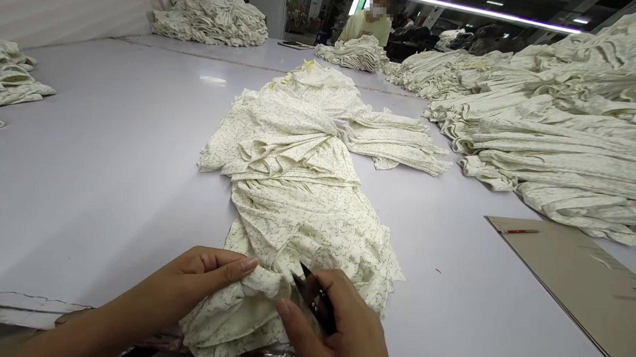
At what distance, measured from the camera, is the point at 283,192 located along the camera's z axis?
27.2 cm

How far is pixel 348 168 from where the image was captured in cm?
36.8

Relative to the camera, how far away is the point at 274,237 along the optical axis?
0.206 m

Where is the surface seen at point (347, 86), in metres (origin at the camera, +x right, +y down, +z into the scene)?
(0.075, -0.312, 0.447)

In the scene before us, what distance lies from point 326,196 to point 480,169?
1.618ft

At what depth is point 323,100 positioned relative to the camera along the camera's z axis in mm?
406

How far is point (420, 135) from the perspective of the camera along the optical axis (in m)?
0.579

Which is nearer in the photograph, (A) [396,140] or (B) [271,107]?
(B) [271,107]

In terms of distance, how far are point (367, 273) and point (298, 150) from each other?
0.249 m

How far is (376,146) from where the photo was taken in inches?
19.09

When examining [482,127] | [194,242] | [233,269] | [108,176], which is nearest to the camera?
[233,269]

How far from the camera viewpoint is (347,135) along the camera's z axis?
47.4cm

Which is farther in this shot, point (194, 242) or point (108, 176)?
point (108, 176)

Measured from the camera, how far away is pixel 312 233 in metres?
0.219

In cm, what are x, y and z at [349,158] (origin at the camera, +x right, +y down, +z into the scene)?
(6.4, -5.8, 38.2)

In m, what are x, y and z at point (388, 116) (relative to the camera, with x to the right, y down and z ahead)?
(0.205, -0.243, 0.539)

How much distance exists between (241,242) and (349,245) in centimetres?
14.7

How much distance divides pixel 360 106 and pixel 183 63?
1547 mm

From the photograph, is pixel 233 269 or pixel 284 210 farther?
pixel 284 210

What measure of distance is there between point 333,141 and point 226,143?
0.223 m

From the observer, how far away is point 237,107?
1.007 ft

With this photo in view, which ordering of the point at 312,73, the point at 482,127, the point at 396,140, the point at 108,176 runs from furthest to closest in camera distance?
the point at 482,127, the point at 396,140, the point at 312,73, the point at 108,176

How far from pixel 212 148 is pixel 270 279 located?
0.279 m
